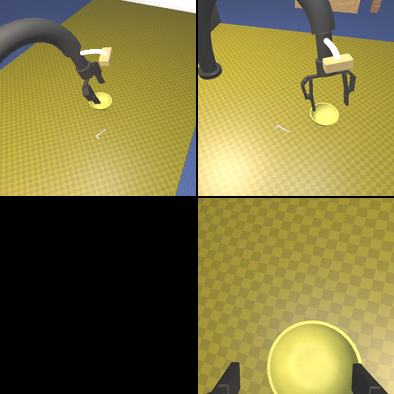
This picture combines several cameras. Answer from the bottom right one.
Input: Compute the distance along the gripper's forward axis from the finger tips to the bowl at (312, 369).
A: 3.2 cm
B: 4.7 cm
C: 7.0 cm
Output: B
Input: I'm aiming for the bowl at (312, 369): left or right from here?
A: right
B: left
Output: A
